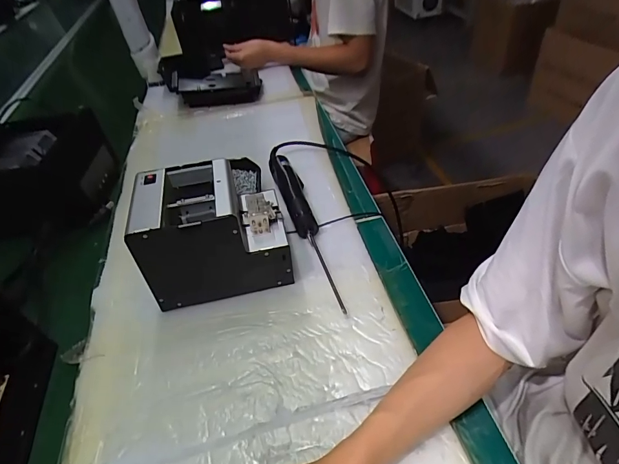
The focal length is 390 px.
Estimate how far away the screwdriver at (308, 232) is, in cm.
61.3
